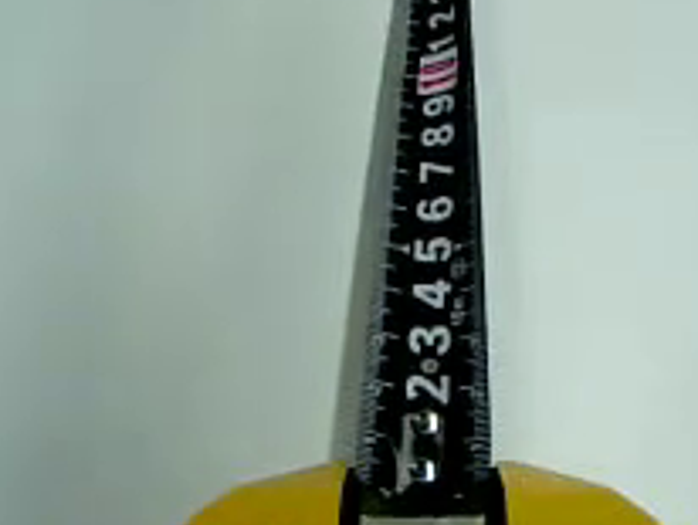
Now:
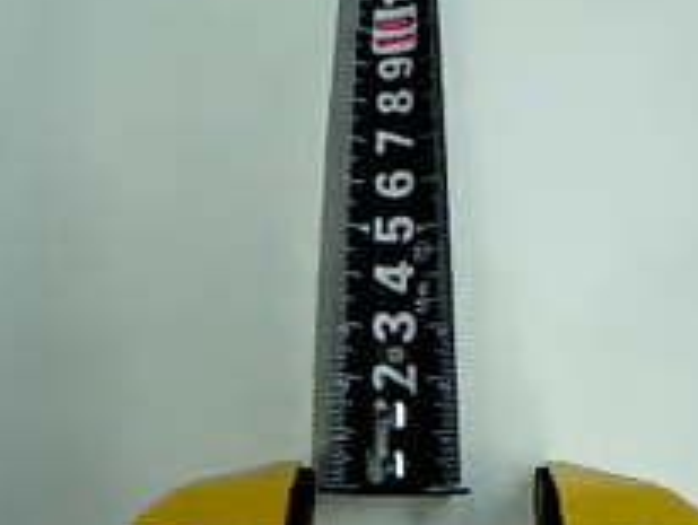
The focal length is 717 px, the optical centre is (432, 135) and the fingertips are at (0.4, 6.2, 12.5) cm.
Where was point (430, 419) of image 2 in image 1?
[462, 427]
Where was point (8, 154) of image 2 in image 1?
[62, 181]
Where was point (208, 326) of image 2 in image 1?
[252, 340]
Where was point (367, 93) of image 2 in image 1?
[411, 130]
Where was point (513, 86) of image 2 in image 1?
[547, 128]
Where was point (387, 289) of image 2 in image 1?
[424, 304]
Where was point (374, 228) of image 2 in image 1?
[414, 249]
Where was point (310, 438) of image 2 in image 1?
[339, 441]
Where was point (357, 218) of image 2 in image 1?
[397, 240]
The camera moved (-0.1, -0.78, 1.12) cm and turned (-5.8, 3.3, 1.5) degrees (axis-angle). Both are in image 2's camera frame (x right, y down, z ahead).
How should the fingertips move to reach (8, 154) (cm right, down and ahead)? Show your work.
Same point in image 1: (62, 181)
Lens distortion: too large to triangulate
Estimated depth: about 15.6 cm
Right of the camera: about -10.5 cm
Down from the camera: about 0.5 cm
From the fingertips = (right, down, depth) - fingertips = (-10.5, 0.5, 15.6) - (0.4, 6.2, 12.5) = (-10.9, -5.7, 3.1) cm
Between the fingers? no
